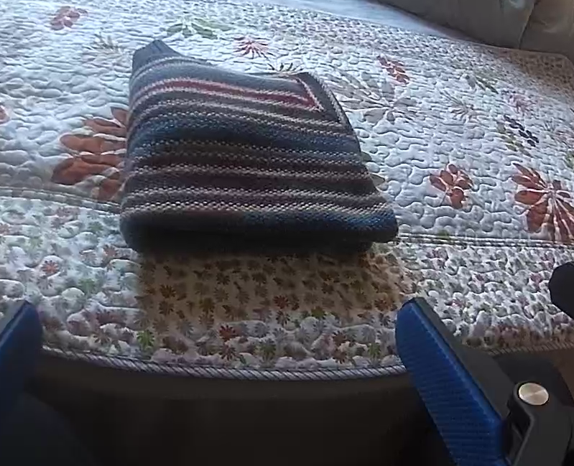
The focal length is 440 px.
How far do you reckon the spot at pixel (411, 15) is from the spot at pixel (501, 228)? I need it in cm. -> ~76.4 cm
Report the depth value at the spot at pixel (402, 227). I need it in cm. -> ~50.4 cm
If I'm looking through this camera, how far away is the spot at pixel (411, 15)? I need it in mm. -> ~1056 mm
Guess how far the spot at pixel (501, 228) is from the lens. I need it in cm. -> ~55.4 cm
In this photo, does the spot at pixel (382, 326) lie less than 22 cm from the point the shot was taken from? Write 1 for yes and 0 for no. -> 0
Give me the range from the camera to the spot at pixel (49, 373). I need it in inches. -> ~11.5 in
